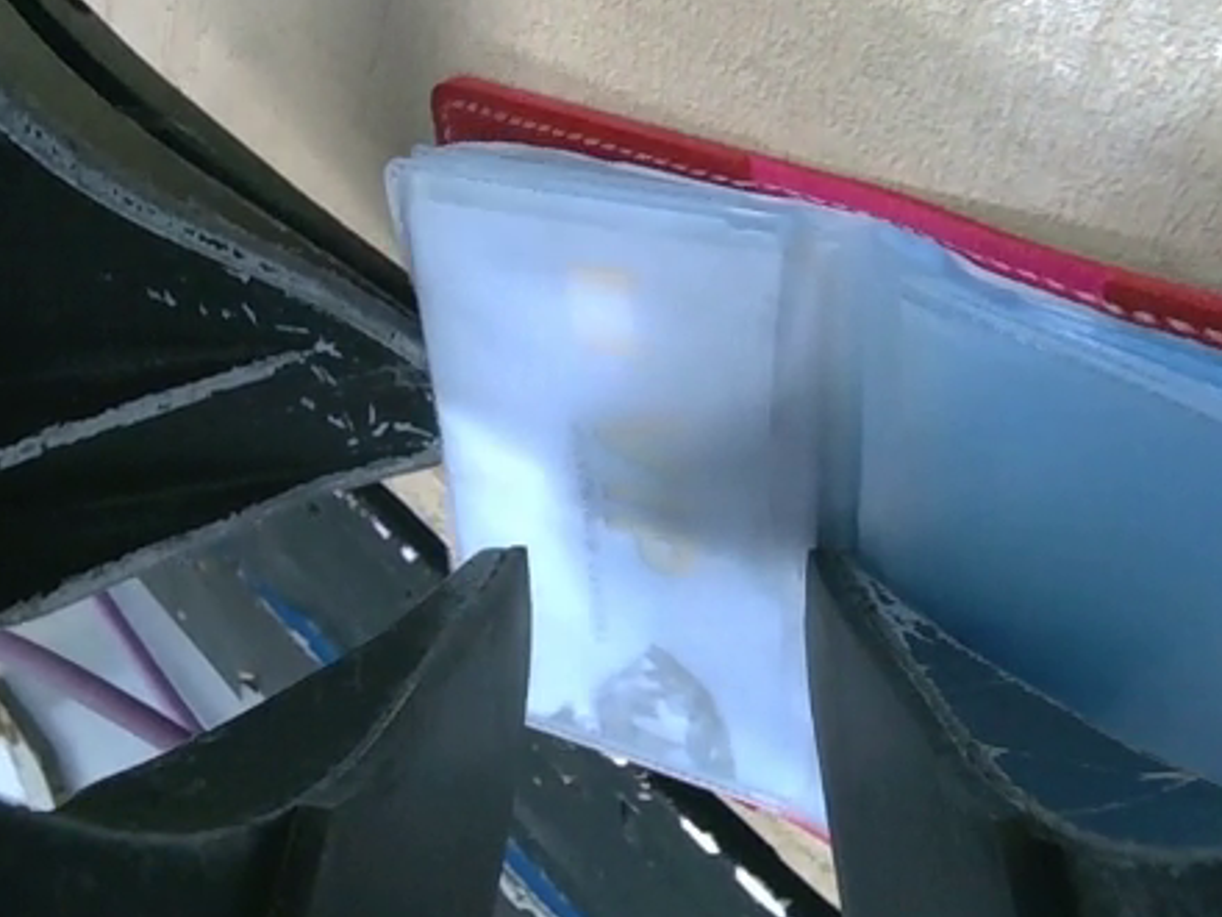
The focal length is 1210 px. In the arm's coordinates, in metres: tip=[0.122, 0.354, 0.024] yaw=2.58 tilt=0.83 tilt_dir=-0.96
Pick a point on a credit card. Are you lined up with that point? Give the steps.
Credit card: pixel (637, 496)
Spot straight below the gripper: (708, 556)
Gap right in the image ≈ -0.010 m
Gap up in the image ≈ 0.006 m
Image right, in the arm's axes = (cos(yaw), sin(yaw)) = (cos(2.58), sin(2.58)) = (-0.846, 0.533)
Image up, in the arm's axes = (-sin(yaw), cos(yaw)) = (-0.533, -0.846)
Move = gap right × image right + gap up × image up = -0.010 × (-0.846, 0.533) + 0.006 × (-0.533, -0.846) = (0.005, -0.010) m
New position = tip + move = (0.122, 0.354) + (0.005, -0.010) = (0.127, 0.344) m
Length of the move = √(0.005² + (-0.010)²) = 0.011 m
Lined up (within 0.02 m)? 0.011 < 0.02, so yes
